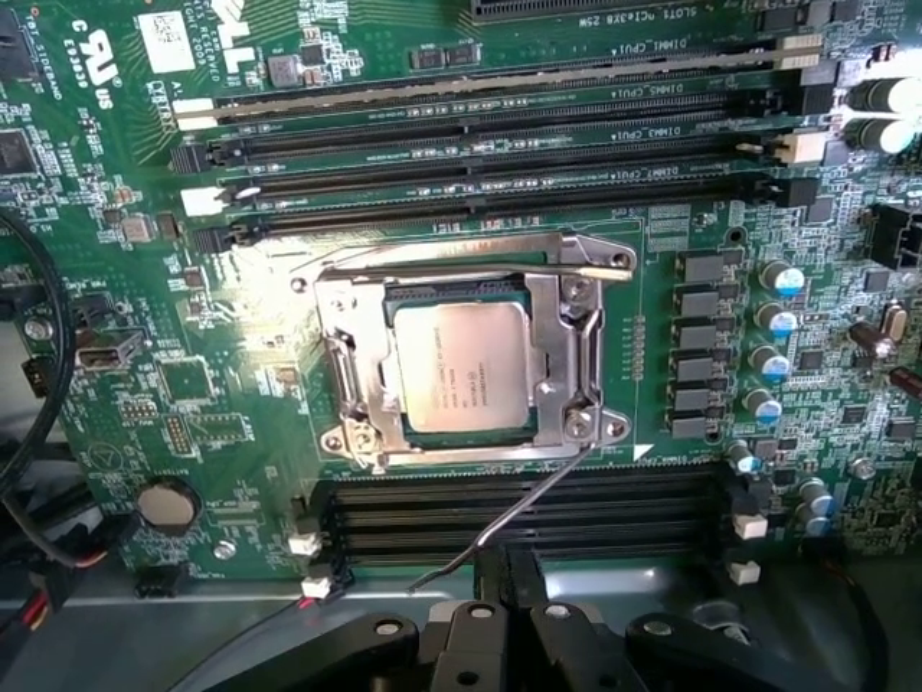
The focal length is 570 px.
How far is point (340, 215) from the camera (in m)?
0.16
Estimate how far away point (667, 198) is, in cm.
15.3
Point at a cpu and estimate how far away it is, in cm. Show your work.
Pixel: (464, 368)
Edges: (401, 371), (529, 363)
Apparent span = √((529 − 401)² + (371 − 363)²) = 128 px
Physical span ≈ 3.9 cm
Distance = focal length × physical span / apparent span = 570 × 3.9 / 128 = 17.4 cm
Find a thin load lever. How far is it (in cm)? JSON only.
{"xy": [526, 502], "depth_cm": 19.3}
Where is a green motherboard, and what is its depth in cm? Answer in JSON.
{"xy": [175, 374], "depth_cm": 18.8}
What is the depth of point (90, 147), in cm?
15.8
